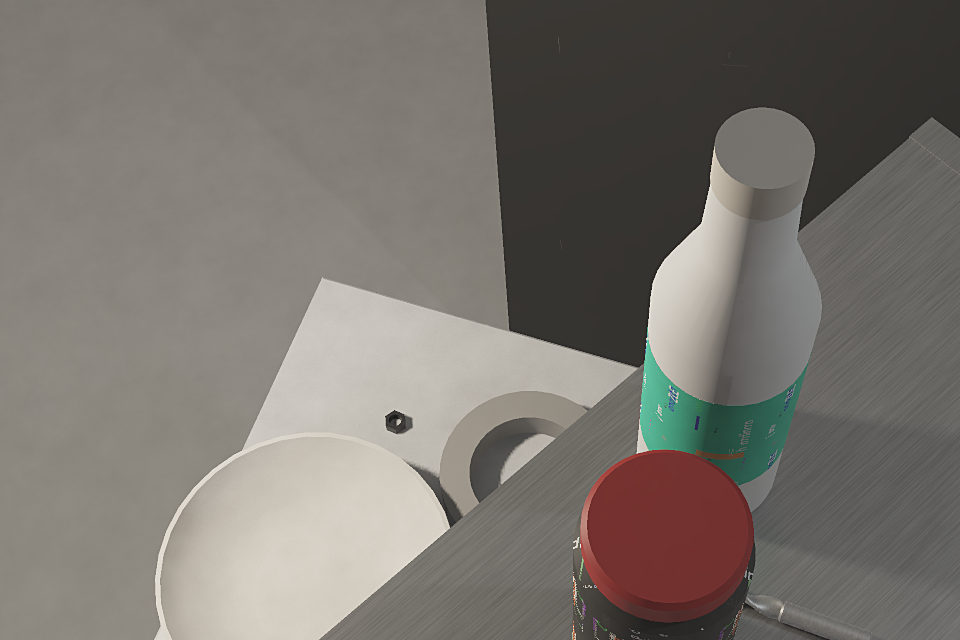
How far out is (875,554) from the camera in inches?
25.32

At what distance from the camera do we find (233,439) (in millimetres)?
1951

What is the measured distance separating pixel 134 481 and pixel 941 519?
1430mm

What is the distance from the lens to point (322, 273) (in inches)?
81.26

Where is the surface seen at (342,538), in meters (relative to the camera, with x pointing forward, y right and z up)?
(0.992, -0.088, -0.140)

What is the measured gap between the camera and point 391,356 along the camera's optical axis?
1.06m

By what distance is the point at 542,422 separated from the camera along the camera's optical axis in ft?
3.31

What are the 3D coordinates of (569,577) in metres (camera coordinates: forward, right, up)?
(0.645, 0.037, -0.107)

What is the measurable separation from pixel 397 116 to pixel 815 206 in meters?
0.88

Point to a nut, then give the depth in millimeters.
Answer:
[395,416], 1033 millimeters

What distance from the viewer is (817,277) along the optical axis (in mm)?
709

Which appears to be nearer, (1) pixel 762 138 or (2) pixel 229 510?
(1) pixel 762 138

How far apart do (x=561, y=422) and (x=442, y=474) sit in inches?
3.32

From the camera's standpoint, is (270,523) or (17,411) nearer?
(270,523)

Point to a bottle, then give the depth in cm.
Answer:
[736,309], 51.3 cm

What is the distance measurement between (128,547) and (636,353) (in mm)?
661

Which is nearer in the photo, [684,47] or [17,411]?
[684,47]

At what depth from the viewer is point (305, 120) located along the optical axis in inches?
86.17

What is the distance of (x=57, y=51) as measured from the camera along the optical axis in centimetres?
227.3
